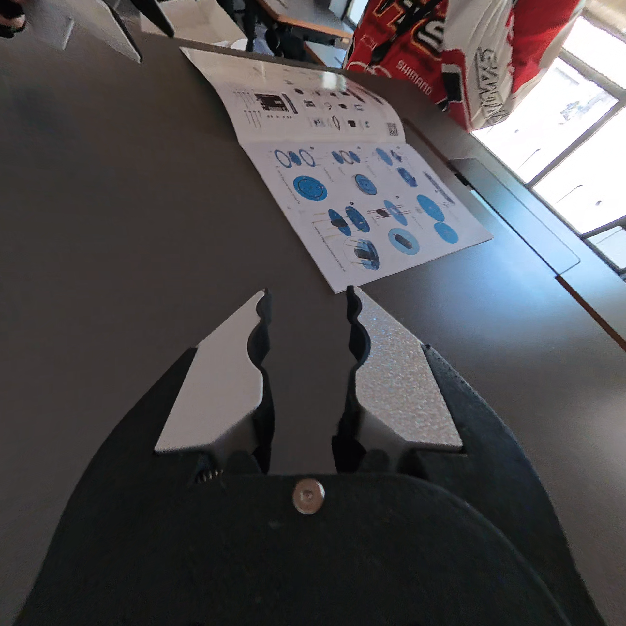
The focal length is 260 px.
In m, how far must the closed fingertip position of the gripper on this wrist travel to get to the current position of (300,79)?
0.423

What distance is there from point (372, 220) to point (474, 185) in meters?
0.266

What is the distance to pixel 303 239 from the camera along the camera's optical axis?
0.251 meters

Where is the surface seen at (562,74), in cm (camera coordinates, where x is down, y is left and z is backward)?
(-214.5, -224.5, -236.2)

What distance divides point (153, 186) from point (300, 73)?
13.92 inches

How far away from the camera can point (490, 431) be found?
0.215ft

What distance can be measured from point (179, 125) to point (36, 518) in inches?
12.92

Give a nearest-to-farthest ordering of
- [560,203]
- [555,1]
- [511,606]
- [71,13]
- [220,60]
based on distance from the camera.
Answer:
[511,606]
[71,13]
[220,60]
[555,1]
[560,203]

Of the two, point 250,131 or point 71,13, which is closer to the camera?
point 71,13

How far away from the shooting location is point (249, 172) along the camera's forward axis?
0.898 feet

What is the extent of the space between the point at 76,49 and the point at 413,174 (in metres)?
0.423

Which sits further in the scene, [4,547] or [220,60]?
[220,60]

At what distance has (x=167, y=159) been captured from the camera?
9.66 inches

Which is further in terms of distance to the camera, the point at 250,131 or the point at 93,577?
the point at 250,131

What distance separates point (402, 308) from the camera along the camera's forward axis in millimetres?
248

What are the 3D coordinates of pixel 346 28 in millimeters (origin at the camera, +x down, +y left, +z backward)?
(-2363, -275, -2184)

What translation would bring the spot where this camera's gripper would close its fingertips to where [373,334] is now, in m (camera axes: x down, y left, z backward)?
(0.021, -0.024, 0.054)

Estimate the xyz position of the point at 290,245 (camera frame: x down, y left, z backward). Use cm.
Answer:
(-6.2, 2.1, -24.2)

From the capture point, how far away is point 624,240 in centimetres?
238.6

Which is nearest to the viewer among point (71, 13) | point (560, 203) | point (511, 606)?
point (511, 606)

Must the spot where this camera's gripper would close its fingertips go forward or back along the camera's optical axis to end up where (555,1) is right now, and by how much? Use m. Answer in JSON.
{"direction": "forward", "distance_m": 0.281}

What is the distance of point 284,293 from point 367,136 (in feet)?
1.042

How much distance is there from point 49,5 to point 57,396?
0.259m

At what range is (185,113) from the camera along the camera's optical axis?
0.944ft

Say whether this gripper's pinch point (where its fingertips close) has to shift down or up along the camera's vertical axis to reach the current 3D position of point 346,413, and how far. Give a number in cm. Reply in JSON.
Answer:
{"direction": "down", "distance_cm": 8.3}

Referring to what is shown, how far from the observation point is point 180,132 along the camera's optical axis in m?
0.270

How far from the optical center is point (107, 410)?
5.60 inches
